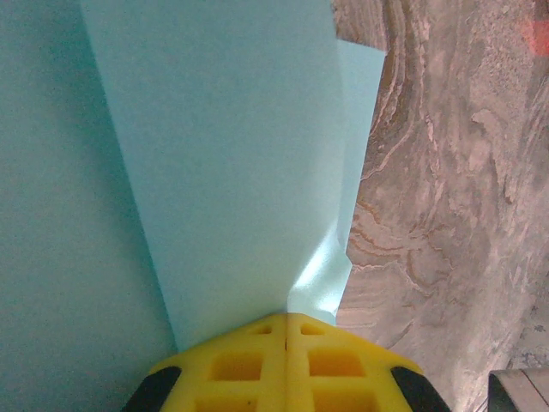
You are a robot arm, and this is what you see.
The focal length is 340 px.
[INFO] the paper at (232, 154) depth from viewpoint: 0.064 m
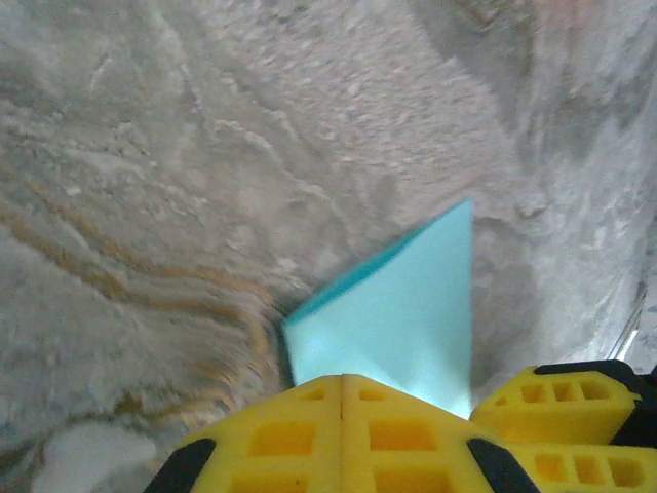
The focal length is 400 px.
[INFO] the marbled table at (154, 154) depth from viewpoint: 0.074 m
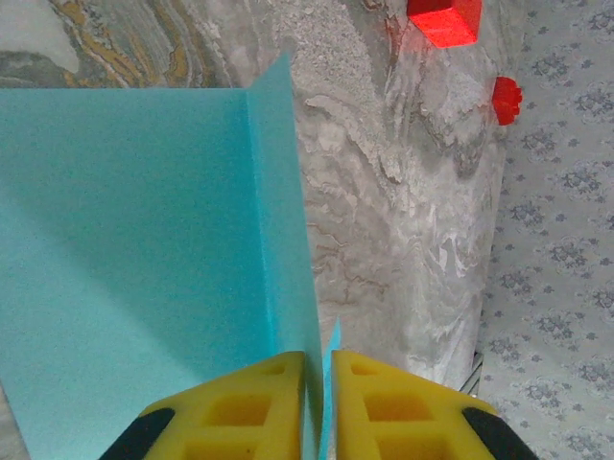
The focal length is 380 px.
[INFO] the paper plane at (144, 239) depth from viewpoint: 0.115 m
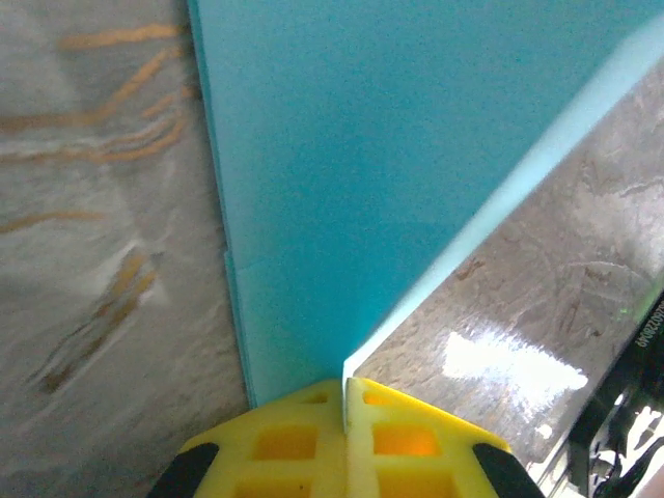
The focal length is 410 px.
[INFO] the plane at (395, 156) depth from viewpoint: 0.086 m
